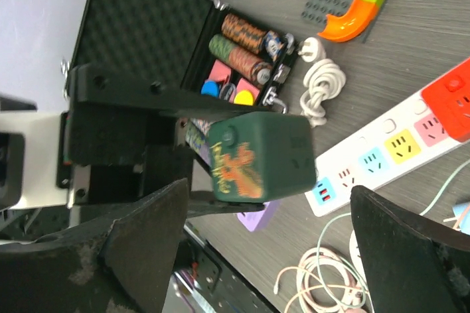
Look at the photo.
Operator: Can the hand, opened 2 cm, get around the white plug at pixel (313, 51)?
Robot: No
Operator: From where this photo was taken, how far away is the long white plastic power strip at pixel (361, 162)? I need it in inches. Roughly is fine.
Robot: 15 in
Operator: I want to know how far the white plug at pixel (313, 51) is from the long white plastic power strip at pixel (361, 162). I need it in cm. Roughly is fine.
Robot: 18 cm
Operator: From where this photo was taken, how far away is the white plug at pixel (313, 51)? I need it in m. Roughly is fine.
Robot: 0.42 m
